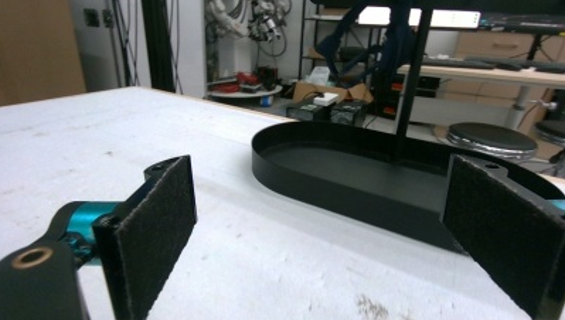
Query: Please compute the straight-line distance between the point at (227, 95) and the point at (259, 84). Answer in meters.
Result: Around 0.34 meters
Query: Which is farther away in this picture, the point at (184, 167) or the point at (227, 95)?
Result: The point at (227, 95)
Query: How far back from the lens is the point at (317, 118) in meters?
Result: Around 1.69 meters
Query: Of the point at (153, 60) and the point at (3, 109), which lies nearer to the camera?
Result: The point at (3, 109)
Query: From the point at (184, 167), how far is the point at (3, 109) in meters?
Result: Around 0.59 meters
